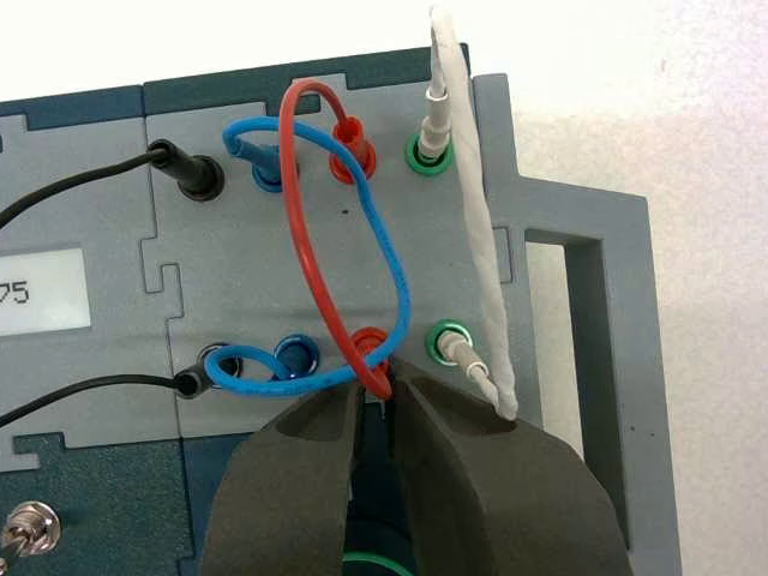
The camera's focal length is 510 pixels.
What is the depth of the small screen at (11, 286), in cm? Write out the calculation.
True size ≈ 2.5 cm
Endpoints: (8, 256), (16, 333)
Size in pixels = √((16 - 8)² + (333 - 256)²) = 77 px
Depth = focal length × true size / size in pixels = 510 × 2.5 / 77 = 16.6 cm
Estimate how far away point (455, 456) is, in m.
0.082
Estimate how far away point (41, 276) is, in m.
0.163
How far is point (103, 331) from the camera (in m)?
0.162
